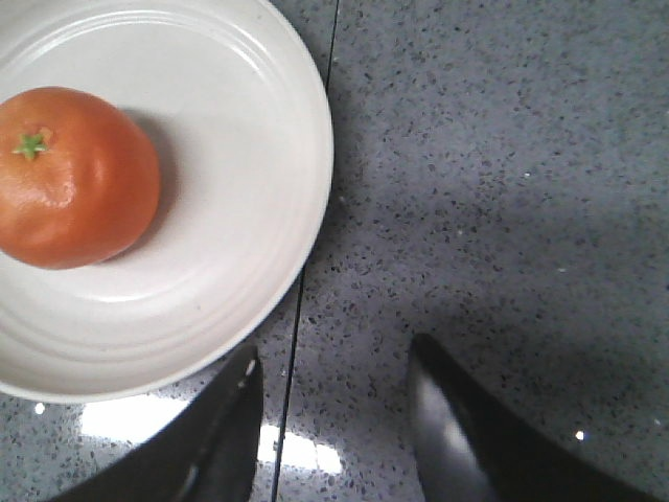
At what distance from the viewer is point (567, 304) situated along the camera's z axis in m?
0.223

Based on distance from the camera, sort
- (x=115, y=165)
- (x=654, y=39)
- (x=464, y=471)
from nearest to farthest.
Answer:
(x=464, y=471), (x=115, y=165), (x=654, y=39)

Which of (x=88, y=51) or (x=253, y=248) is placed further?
(x=88, y=51)

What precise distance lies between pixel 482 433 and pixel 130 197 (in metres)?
0.169

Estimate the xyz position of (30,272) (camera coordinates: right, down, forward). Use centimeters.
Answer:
(-13.8, 1.5, 23.9)

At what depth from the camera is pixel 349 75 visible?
25.2 cm

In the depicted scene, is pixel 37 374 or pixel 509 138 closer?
pixel 37 374

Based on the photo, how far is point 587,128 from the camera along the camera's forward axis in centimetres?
23.9

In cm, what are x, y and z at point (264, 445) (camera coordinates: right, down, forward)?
(-2.8, 8.7, 21.9)

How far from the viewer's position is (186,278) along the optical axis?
0.233 metres

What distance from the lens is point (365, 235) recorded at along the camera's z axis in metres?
0.235

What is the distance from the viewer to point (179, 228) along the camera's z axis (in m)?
0.239

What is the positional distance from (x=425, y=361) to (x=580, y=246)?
0.522 ft

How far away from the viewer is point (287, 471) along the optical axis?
216 mm

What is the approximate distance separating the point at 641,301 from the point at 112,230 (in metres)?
0.221

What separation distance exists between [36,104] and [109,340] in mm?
101

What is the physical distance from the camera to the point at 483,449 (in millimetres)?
71

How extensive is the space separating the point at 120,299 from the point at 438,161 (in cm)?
15.8

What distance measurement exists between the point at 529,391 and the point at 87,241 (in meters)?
0.188

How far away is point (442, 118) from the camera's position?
0.244 metres

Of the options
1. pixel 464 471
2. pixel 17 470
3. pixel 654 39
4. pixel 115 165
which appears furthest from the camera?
pixel 654 39

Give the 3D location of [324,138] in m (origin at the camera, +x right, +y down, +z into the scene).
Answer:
(-0.003, -0.042, 0.217)

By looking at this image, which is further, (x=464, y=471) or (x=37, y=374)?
(x=37, y=374)
